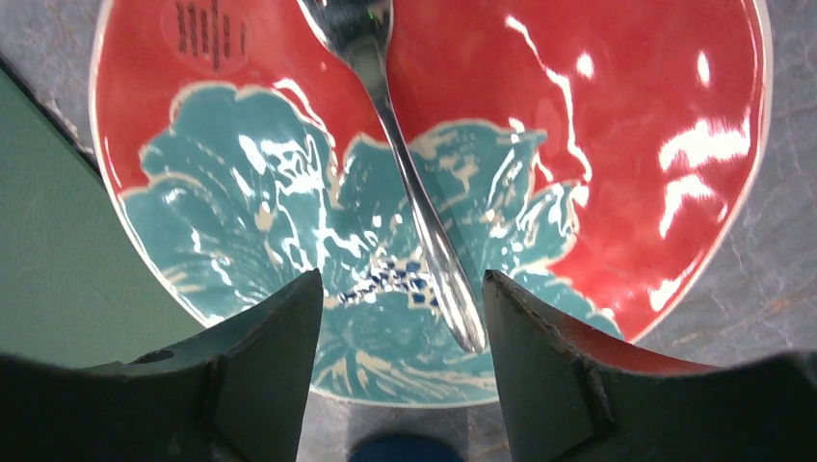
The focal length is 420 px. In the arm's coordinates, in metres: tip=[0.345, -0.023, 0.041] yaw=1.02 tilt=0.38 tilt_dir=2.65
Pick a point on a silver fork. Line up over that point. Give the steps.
Silver fork: pixel (350, 23)
Where the gripper would land: (403, 244)
Offset right in the picture ≈ -0.016 m
Offset up in the picture ≈ 0.082 m
Picture right, in the arm's axes = (cos(yaw), sin(yaw)) = (cos(1.02), sin(1.02)) = (0.523, 0.852)
Picture up, in the arm's axes = (-sin(yaw), cos(yaw)) = (-0.852, 0.523)
Move = offset right · picture right + offset up · picture up = -0.016 · (0.523, 0.852) + 0.082 · (-0.852, 0.523) = (-0.078, 0.029) m
Goal = tip + move = (0.345, -0.023) + (-0.078, 0.029) = (0.267, 0.006) m
Length of the move = √((-0.078)² + 0.029²) = 0.083 m
Lined up before the move (within 0.02 m)? 0.083 ≥ 0.02, so no
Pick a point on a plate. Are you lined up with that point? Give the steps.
Plate: pixel (583, 105)
Where the gripper would land: (403, 244)
Offset right in the picture ≈ 0.060 m
Offset up in the picture ≈ 0.058 m
Picture right, in the arm's axes = (cos(yaw), sin(yaw)) = (cos(1.02), sin(1.02)) = (0.523, 0.852)
Picture up, in the arm's axes = (-sin(yaw), cos(yaw)) = (-0.852, 0.523)
Move = offset right · picture right + offset up · picture up = 0.060 · (0.523, 0.852) + 0.058 · (-0.852, 0.523) = (-0.018, 0.081) m
Goal = tip + move = (0.345, -0.023) + (-0.018, 0.081) = (0.327, 0.058) m
Length of the move = √((-0.018)² + 0.081²) = 0.083 m
Lined up (within 0.02 m)? 0.083 ≥ 0.02, so no
